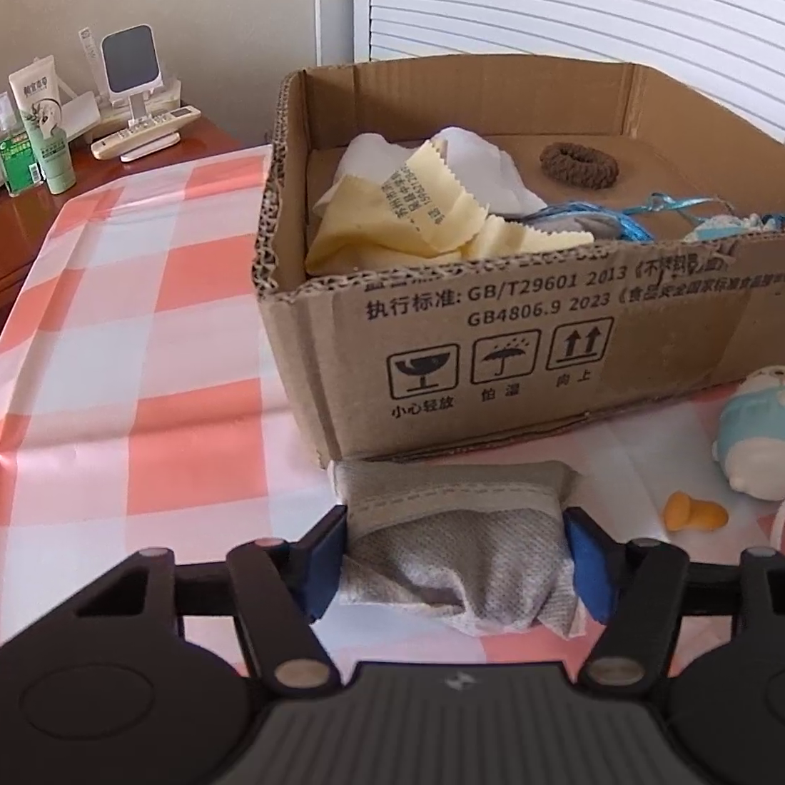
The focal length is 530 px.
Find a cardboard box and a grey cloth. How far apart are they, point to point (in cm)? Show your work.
Cardboard box: at (423, 360), depth ≈ 14.6 cm
Grey cloth: at (467, 547), depth ≈ 12.7 cm
Difference in the image plane ≈ 4.8 cm
Depth difference = 14.6 - 12.7 = 1.9 cm
Distance = sqrt(difference in the image plane^2 + depth difference^2) = sqrt(4.8^2 + 1.9^2) = 5.2 cm
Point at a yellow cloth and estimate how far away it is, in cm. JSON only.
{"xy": [435, 203], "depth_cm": 22.2}
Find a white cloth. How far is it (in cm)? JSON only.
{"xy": [483, 167], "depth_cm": 27.3}
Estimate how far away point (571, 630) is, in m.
0.130
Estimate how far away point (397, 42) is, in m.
0.726
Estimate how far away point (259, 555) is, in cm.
8.9
